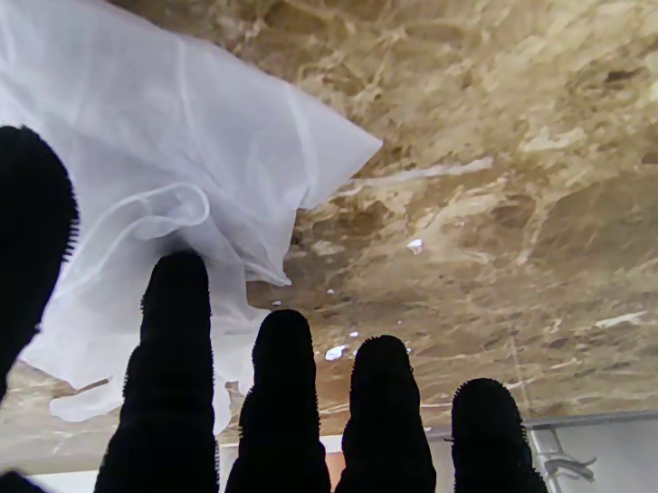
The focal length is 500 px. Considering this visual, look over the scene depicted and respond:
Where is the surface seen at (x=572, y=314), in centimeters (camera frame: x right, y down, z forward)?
(10.6, 3.1, 23.9)

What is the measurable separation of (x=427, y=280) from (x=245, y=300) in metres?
0.070

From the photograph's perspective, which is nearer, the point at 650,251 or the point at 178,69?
the point at 178,69

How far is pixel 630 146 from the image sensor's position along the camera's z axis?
0.495 feet

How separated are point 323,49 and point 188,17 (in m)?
0.029

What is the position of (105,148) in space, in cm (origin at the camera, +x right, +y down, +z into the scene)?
(-5.8, -2.5, 12.1)

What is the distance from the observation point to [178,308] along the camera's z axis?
0.414 feet

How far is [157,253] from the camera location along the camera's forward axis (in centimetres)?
15.6

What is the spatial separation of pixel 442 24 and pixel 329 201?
0.184ft

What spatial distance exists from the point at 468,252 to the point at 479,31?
3.46 inches

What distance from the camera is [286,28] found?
0.103 metres

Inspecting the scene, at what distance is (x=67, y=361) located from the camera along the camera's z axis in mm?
227

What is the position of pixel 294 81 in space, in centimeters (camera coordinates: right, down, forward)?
(-0.8, -3.7, 11.3)

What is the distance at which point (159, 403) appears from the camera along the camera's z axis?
10.3 centimetres

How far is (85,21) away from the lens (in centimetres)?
9.3

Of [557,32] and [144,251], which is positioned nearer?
[557,32]

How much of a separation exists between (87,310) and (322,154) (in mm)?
119

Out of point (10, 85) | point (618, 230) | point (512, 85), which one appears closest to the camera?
point (10, 85)

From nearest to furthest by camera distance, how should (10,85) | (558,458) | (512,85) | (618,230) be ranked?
1. (10,85)
2. (512,85)
3. (618,230)
4. (558,458)

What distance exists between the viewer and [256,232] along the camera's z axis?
15.8cm

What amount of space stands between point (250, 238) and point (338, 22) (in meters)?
0.076

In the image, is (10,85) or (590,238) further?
(590,238)

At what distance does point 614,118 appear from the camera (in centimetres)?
14.0
